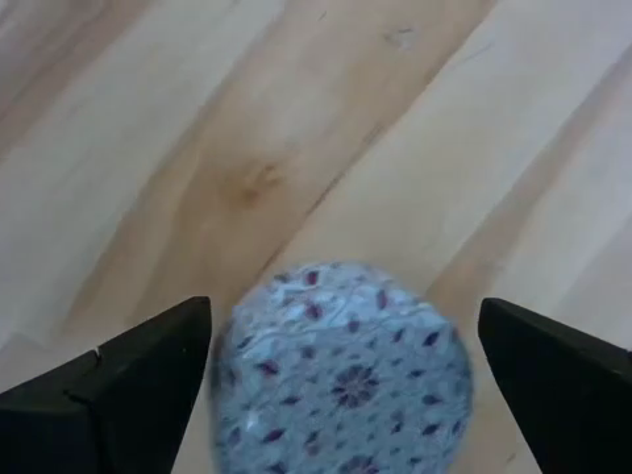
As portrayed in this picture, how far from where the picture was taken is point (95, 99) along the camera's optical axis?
0.099 meters

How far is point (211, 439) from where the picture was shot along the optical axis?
128 millimetres

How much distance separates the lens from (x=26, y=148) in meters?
0.097

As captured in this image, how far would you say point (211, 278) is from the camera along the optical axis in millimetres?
116

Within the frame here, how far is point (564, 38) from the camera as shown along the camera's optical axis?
130 millimetres

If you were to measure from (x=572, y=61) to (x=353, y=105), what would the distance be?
0.073 m

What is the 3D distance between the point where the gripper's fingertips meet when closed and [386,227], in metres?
0.032

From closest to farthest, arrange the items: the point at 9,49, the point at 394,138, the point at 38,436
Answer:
the point at 38,436, the point at 9,49, the point at 394,138

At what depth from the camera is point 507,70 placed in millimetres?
127

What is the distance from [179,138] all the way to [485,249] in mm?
99

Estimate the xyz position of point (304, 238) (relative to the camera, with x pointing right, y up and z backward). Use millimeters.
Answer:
(-3, -1, -121)

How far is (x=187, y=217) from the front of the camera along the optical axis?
0.111 metres

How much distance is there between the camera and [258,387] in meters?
0.088

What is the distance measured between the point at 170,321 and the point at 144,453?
0.025 metres

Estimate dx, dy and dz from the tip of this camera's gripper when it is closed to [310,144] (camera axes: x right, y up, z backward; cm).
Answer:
(-1.0, 4.5, -0.6)

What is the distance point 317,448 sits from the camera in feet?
0.310

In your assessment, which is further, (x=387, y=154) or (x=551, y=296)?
(x=551, y=296)

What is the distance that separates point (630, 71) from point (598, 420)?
0.122 metres

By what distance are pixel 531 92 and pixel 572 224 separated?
0.048m

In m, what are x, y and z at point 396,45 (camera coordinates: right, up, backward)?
(0.022, 0.052, -0.116)

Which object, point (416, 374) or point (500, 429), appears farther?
point (500, 429)

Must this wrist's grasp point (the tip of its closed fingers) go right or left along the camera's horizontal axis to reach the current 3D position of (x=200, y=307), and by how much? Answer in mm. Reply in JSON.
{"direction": "left", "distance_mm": 35}

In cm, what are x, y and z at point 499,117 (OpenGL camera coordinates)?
(5.6, 3.6, -13.0)

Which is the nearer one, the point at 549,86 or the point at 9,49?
the point at 9,49

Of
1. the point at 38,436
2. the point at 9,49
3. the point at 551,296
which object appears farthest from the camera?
the point at 551,296

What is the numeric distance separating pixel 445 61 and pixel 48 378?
0.393ft

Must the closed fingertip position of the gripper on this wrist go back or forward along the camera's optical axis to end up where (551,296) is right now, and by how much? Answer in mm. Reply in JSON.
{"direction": "forward", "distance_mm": 43}
